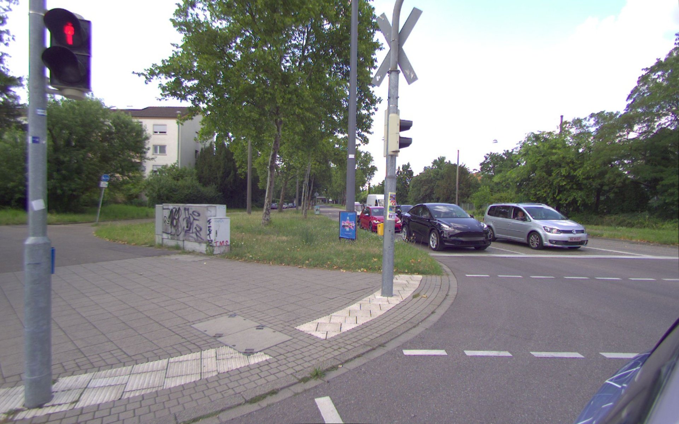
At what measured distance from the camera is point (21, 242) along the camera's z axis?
39.8ft

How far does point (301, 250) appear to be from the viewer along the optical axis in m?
10.9

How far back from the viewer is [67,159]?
2276 centimetres

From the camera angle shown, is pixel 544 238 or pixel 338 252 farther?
pixel 544 238

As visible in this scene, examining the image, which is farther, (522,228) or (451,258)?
(522,228)

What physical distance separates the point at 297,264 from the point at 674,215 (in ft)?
105

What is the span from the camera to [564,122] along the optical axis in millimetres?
33691

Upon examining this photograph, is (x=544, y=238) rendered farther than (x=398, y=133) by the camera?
Yes

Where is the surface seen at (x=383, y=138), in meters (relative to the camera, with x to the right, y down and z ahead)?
(4.86, -6.76, 35.32)

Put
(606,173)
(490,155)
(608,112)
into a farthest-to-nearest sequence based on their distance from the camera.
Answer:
1. (490,155)
2. (608,112)
3. (606,173)

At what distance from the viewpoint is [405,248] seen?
406 inches

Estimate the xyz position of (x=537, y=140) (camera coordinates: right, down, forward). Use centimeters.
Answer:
(2117, -684, 3672)

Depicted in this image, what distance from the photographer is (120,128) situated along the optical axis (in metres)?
27.2

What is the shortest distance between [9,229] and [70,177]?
8957 millimetres

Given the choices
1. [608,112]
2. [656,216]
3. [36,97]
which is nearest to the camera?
[36,97]

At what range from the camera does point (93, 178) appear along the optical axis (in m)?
24.8

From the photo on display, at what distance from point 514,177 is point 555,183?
4030 mm

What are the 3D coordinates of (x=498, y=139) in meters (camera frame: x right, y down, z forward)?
(16.95, -6.80, 36.40)

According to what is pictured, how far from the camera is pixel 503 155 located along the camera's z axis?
238 ft

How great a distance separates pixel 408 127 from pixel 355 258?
4082 mm

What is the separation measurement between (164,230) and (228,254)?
3.40 meters

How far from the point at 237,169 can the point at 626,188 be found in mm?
44969

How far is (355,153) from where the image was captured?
12.0 m
